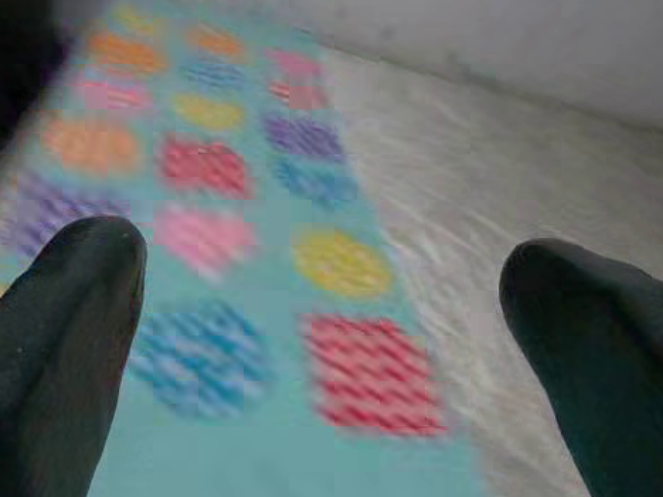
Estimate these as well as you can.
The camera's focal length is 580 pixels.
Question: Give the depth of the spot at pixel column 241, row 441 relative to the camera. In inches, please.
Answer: 19.0 inches

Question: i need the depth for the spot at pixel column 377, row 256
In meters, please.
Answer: 0.764 meters

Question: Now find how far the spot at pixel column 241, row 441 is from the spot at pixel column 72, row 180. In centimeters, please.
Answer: 38.8 centimeters

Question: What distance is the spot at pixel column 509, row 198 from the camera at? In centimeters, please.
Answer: 103.4 centimeters

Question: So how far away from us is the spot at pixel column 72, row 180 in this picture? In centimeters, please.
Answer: 67.3 centimeters

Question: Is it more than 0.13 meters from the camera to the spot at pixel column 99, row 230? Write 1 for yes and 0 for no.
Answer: 0

